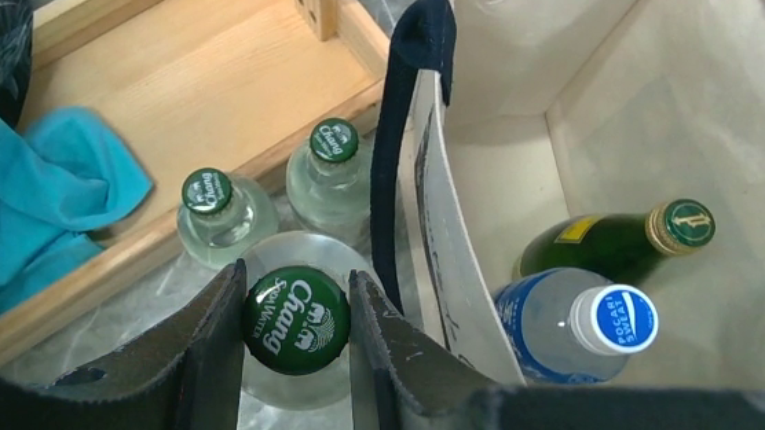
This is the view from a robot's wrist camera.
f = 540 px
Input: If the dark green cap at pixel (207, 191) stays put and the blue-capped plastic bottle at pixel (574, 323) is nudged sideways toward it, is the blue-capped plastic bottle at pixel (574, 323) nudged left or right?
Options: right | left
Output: left
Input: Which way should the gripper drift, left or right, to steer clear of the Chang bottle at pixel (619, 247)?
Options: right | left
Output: left
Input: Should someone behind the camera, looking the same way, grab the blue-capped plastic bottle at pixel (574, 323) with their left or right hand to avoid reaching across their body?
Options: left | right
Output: right
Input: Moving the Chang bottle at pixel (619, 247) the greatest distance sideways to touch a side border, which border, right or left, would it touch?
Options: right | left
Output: left
